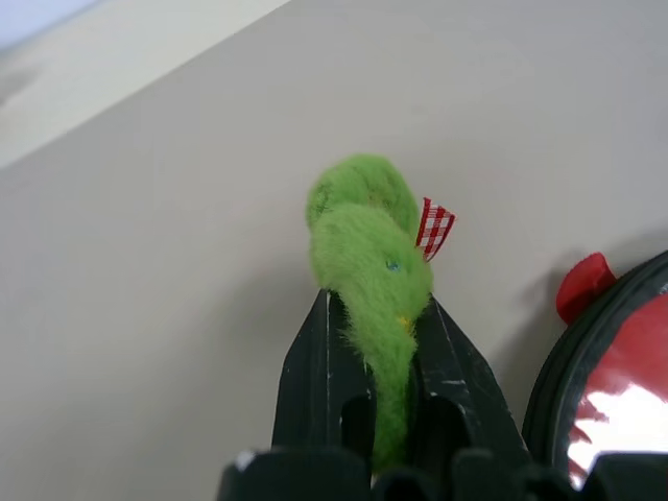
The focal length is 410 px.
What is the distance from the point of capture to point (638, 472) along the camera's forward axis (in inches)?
1.95

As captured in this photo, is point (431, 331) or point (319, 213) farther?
point (319, 213)

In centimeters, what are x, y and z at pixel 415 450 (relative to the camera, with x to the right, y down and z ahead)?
(1.3, 3.1, 6.5)

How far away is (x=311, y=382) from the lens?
0.063 m

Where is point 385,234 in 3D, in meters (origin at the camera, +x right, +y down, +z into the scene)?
(0.010, -0.003, 0.077)

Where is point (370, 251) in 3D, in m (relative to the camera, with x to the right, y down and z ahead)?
(0.006, 0.000, 0.074)

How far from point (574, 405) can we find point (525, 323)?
0.104 feet

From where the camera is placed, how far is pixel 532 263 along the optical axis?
0.160 metres

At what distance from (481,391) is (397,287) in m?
0.021

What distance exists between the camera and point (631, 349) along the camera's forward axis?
0.137 m

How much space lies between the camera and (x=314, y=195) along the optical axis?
0.098 meters

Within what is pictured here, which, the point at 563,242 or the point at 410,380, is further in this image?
the point at 563,242

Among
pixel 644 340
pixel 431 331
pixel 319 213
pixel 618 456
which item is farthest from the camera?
pixel 644 340

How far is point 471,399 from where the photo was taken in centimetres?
6.1

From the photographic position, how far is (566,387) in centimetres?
13.1

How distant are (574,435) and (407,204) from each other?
95mm

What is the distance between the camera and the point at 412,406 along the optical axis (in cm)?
6.4

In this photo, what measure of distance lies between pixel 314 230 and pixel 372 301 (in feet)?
0.083

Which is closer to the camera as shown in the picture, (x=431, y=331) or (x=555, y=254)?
(x=431, y=331)

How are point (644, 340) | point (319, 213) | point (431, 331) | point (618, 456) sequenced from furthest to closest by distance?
point (644, 340) > point (319, 213) > point (431, 331) > point (618, 456)

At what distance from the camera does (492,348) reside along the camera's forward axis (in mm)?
149

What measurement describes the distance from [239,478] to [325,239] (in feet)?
0.148
